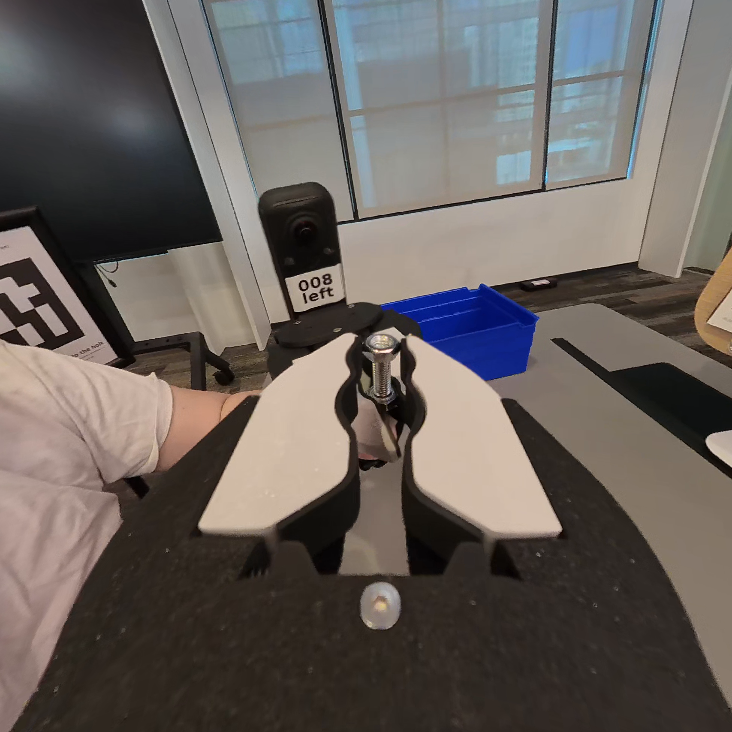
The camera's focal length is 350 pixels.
distance camera the bolt at pixel column 381, row 370
Use meters.
Answer: Depth: 0.14m.
From the camera's viewpoint, is the grey table at pixel column 603, row 404 closer in than pixel column 5, row 117? Reply YES or NO.
Answer: YES
What distance separates pixel column 79, row 223 from the camera in meters?
Answer: 1.43m or so.
How far off is pixel column 551, row 31 from whoever took this picture in meters?
Answer: Approximately 2.32m.
How far away does pixel column 136, row 366 sit from the point where this was shot in meters?
Answer: About 2.93m.
Estimate depth: pixel column 367, row 100. Use meters.
Answer: 2.45m or so.
What depth would a depth sensor at the camera report for pixel column 573, row 191 in meters?
Answer: I'd say 2.72m.
